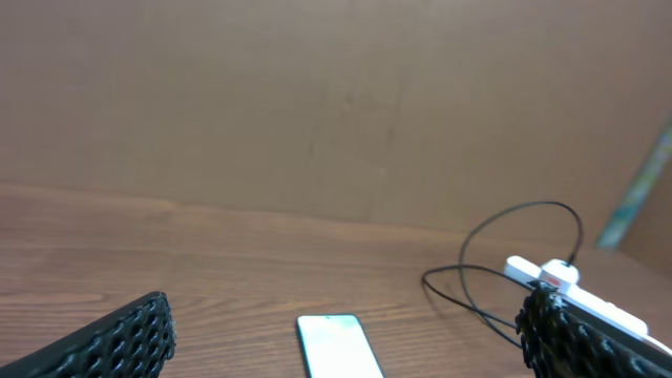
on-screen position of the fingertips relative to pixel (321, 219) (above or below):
below
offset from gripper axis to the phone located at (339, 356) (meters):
right by 0.003 and down by 0.236
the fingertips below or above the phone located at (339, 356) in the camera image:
above
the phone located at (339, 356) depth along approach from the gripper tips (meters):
0.168
